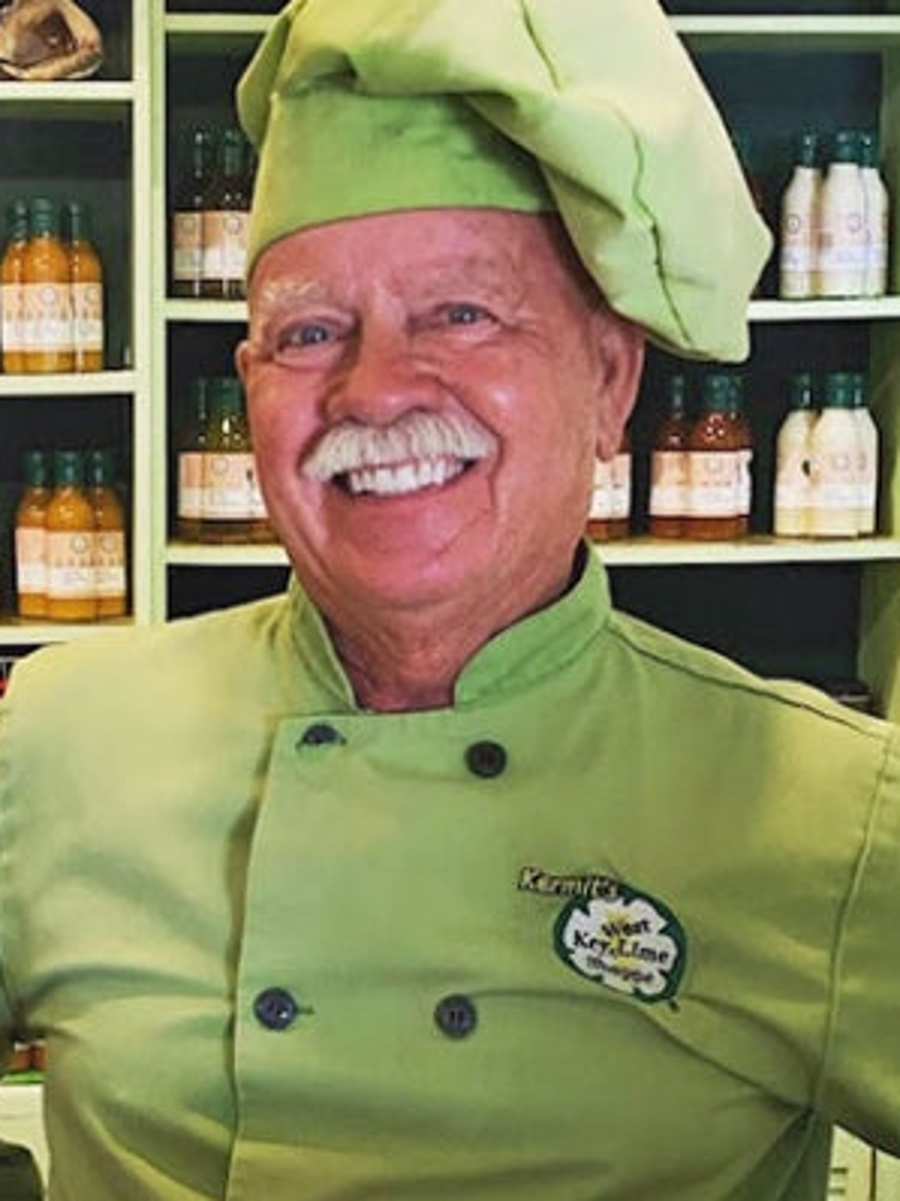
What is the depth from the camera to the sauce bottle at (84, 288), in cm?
311.3
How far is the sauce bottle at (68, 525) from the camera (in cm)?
313.3
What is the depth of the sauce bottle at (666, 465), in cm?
318.9
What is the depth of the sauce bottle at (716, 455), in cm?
317.2
